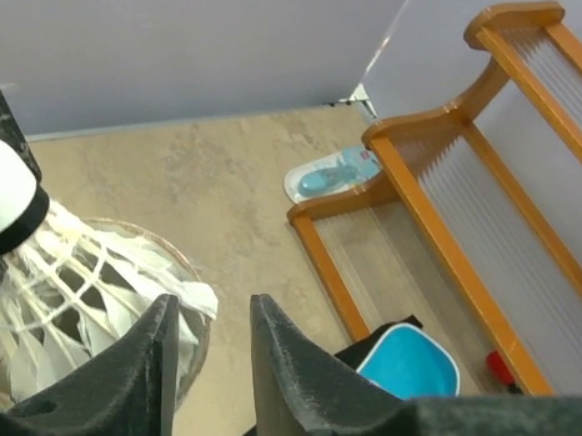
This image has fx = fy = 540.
Query: how far is the hand from the white shuttlecock at <86, 276> at the finger tips
In mm, please. Roughly is fine.
Result: approx. 35 millimetres
